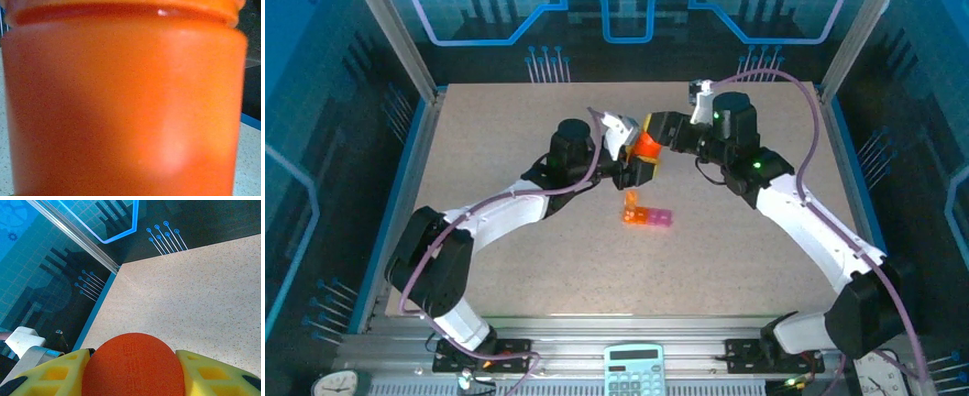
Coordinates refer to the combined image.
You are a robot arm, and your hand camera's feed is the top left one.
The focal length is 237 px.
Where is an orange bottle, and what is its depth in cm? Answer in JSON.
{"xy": [124, 117], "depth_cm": 4.4}
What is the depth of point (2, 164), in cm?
34.8
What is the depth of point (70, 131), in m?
0.045
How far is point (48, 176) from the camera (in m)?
0.048
